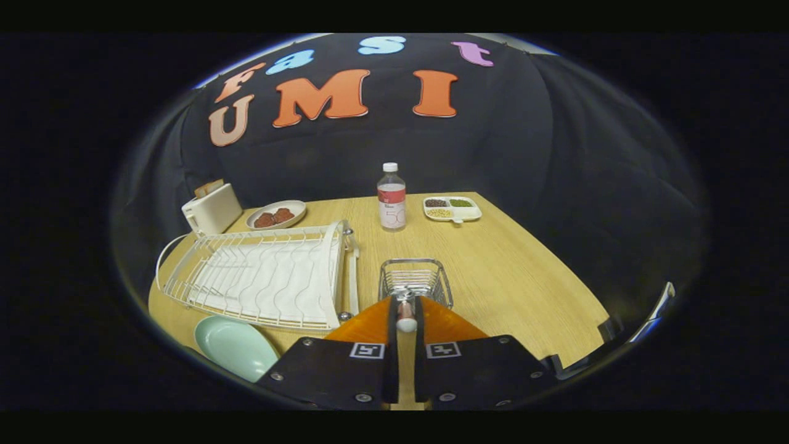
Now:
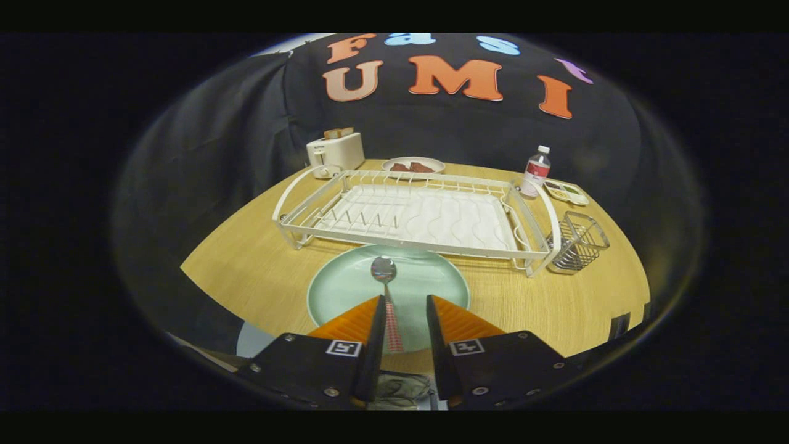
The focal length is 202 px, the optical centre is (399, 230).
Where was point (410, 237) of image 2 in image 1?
[241, 306]
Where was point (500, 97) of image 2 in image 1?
[365, 111]
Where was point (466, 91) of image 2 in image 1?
[328, 112]
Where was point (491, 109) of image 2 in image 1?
[358, 127]
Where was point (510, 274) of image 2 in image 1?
hidden
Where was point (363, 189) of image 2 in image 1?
[223, 251]
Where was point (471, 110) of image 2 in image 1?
[337, 133]
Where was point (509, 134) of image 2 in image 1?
[381, 152]
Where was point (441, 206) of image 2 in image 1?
[279, 263]
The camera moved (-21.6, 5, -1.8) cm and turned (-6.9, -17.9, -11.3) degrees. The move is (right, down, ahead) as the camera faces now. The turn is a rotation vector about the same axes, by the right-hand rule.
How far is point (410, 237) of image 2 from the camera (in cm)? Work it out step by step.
Same point in image 1: (241, 306)
Lens distortion: too large to triangulate
Estimated depth ≈ 35.1 cm
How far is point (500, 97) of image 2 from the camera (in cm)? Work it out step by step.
Same point in image 1: (365, 111)
Lens distortion: too large to triangulate
Estimated depth ≈ 50.9 cm
